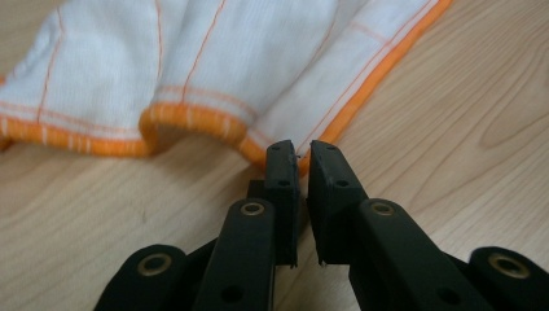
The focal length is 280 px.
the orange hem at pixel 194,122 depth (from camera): 4 inches
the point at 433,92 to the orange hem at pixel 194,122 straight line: 5 inches
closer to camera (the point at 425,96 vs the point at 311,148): the point at 311,148
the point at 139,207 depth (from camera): 4 inches
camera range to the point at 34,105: 4 inches
